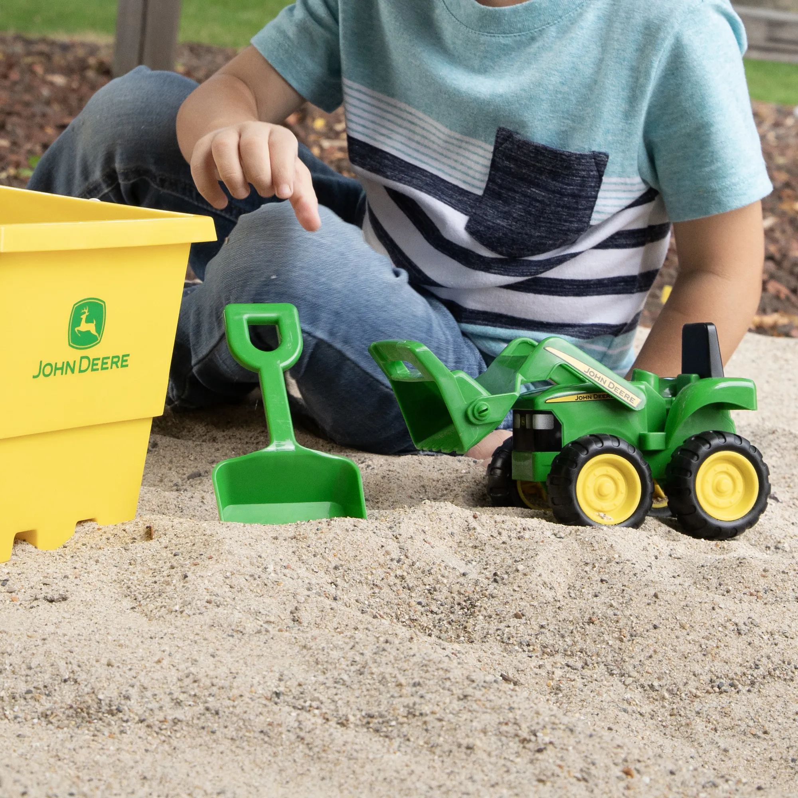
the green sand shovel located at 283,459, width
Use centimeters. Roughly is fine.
6

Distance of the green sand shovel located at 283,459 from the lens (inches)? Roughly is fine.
25

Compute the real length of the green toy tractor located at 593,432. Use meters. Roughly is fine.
0.18

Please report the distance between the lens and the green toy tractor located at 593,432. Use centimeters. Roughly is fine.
63

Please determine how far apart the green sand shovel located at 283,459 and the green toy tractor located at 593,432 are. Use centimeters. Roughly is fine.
13

